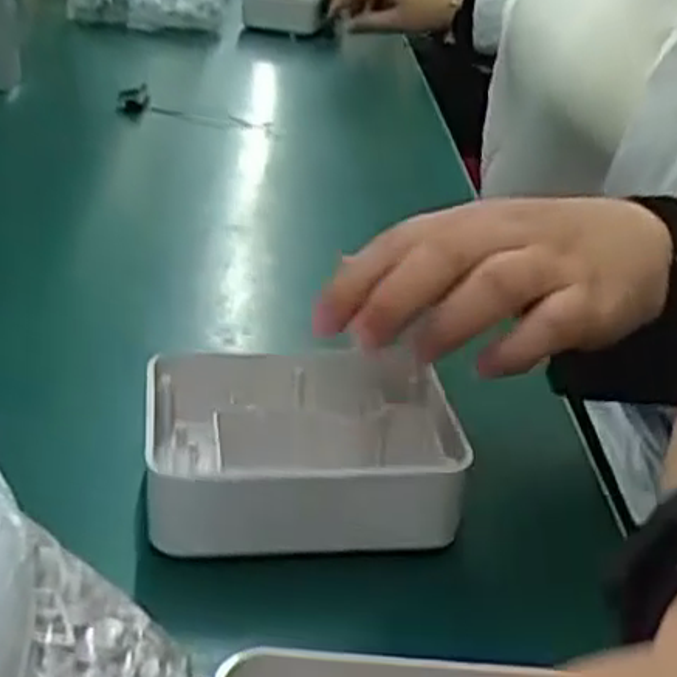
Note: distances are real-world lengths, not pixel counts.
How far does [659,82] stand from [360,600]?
1.365 ft

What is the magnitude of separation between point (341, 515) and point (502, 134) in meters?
0.57

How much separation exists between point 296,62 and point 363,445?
80.4 cm

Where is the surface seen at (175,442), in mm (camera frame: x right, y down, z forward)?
(-72, 46, 445)

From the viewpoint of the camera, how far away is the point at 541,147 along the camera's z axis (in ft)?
2.91

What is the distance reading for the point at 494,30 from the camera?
1.10 m

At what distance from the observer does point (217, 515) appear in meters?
0.38

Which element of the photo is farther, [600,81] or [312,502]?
[600,81]

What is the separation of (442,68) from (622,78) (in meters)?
0.45

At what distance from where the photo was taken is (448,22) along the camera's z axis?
115.2cm

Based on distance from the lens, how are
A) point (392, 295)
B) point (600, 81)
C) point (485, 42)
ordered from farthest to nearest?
1. point (485, 42)
2. point (600, 81)
3. point (392, 295)

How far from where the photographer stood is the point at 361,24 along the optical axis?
1.13 meters

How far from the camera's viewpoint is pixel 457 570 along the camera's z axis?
41.1cm

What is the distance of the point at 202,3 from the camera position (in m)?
1.18

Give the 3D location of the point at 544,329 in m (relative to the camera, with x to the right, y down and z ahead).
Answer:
(0.077, -0.003, 0.377)

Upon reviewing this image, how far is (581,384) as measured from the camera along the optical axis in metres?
0.46

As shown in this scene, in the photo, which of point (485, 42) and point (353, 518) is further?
point (485, 42)

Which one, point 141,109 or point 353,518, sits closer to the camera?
point 353,518

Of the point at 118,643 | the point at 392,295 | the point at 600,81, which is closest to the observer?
the point at 118,643

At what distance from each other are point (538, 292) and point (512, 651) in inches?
6.01

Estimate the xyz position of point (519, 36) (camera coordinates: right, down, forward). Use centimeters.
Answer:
(14.6, -24.4, 82.9)

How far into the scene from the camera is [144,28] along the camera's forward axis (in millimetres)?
1186

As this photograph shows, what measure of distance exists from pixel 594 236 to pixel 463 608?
0.16m
